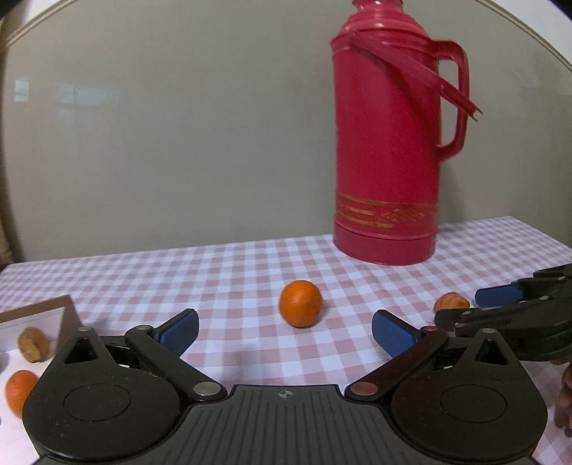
How far is it from pixel (89, 316) over to the table @ (232, 272), in cm? ~18.0 cm.
Less than 53 cm from the camera: is that where pixel (259, 314) is? Return a boolean. True
what is distance between pixel (259, 314) and pixel (422, 199)
(Unit: cm) ~22.4 cm.
